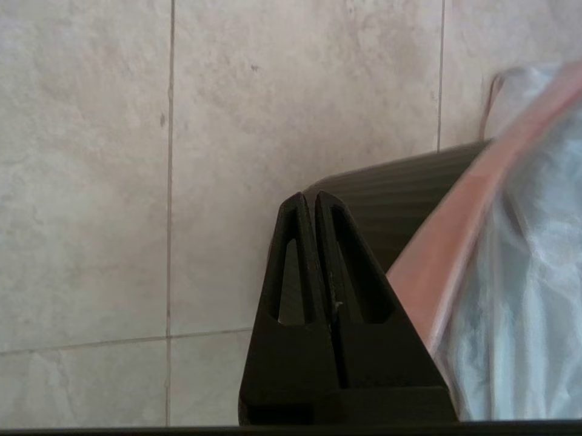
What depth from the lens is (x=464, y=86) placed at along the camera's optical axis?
48.3cm

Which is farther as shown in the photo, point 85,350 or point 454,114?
point 454,114

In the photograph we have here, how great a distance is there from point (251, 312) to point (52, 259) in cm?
18.4

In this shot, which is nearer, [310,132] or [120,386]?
[120,386]

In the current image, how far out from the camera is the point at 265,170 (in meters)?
0.391

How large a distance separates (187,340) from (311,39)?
1.057 ft

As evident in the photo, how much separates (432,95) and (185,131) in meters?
0.288

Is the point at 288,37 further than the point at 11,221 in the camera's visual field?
Yes

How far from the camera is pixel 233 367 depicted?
38.2 cm

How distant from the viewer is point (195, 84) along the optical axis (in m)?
0.364

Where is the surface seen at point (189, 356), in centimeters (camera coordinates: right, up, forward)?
(-9.6, -13.0, 36.5)

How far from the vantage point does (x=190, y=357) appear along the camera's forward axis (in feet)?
1.197

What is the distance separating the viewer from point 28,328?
31.4 cm

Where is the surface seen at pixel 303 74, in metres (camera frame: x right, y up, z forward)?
(0.012, 0.146, 0.403)

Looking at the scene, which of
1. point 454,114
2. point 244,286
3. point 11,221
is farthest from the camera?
point 454,114

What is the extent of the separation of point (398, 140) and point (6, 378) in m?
0.435

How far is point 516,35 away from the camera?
513mm

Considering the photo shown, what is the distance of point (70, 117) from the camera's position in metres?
0.325

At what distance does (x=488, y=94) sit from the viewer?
498 millimetres

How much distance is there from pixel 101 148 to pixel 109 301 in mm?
133

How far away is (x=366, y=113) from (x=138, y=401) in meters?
0.364

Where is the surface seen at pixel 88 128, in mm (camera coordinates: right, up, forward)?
(-173, 76, 330)

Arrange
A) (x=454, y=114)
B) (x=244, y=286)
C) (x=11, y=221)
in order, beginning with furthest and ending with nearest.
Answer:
(x=454, y=114), (x=244, y=286), (x=11, y=221)
